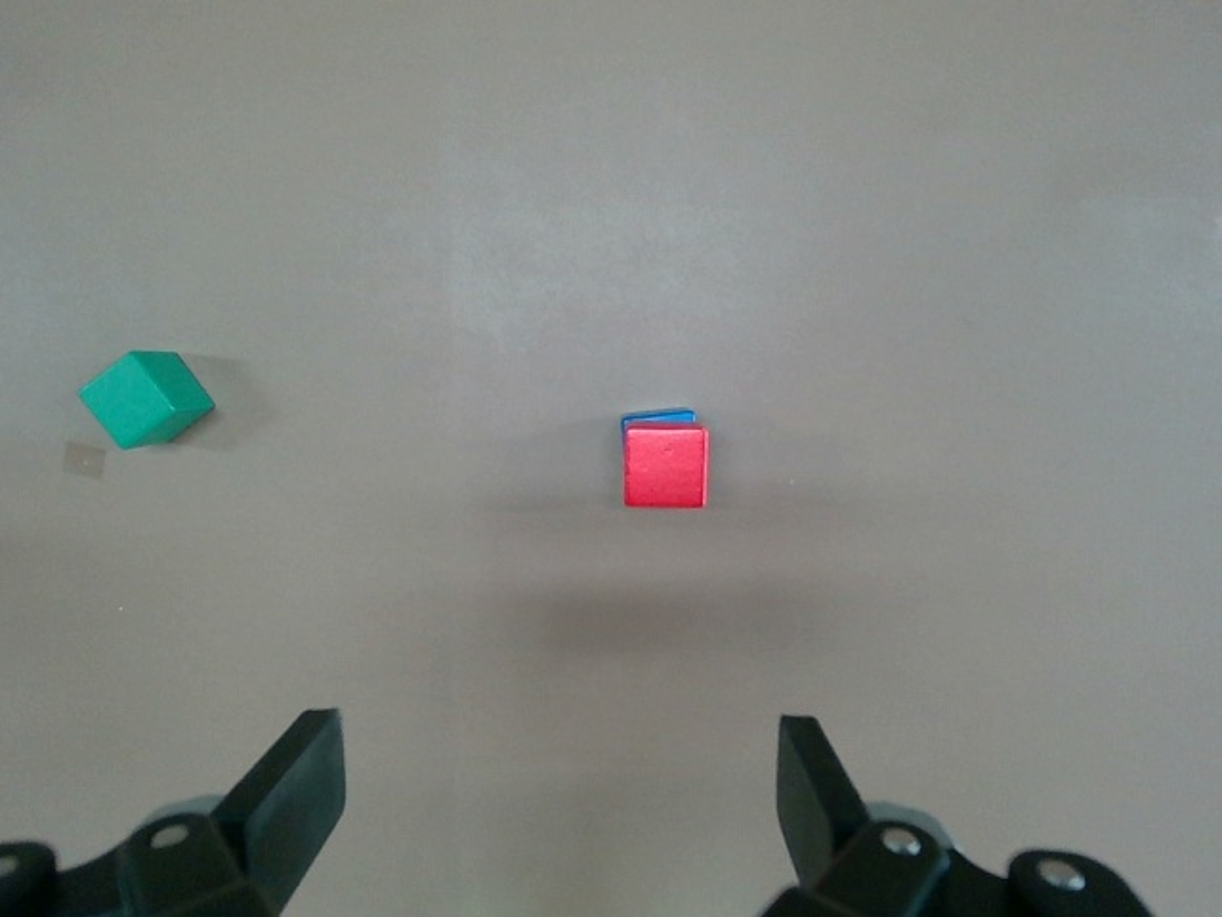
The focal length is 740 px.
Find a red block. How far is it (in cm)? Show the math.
Position in the image: (663, 453)
Edge pixels: (666, 423), (666, 507)
Apparent size = 507 - 423 = 84 px
True size ≈ 5.1 cm
Depth = focal length · true size / apparent size = 740 · 5.1 / 84 = 44.9 cm
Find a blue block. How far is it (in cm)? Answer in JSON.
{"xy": [669, 415], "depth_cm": 49.4}
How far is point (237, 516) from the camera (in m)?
0.552
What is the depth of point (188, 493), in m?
0.550
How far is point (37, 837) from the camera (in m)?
0.591
